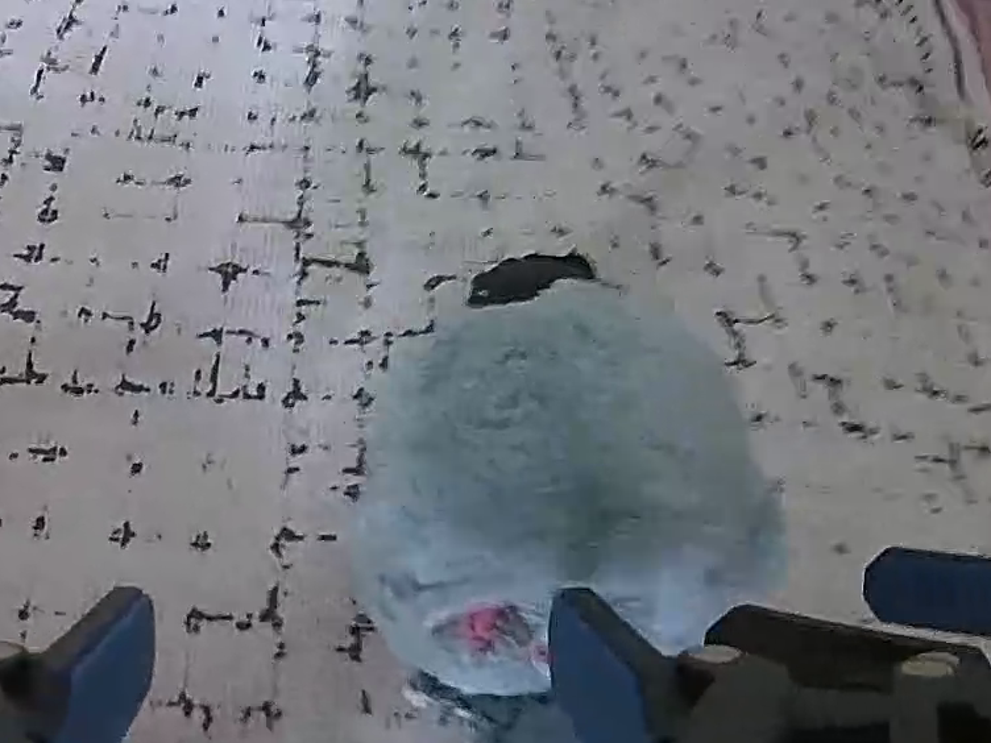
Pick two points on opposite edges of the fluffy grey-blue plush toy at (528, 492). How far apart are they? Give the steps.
True size ≈ 8.2 cm
Opposite edges: (353, 548), (744, 425)
Apparent size = √((744 - 353)² + (548 - 425)²) = 410 px
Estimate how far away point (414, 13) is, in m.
0.396
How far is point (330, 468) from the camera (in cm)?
25.1
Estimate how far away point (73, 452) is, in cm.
24.7
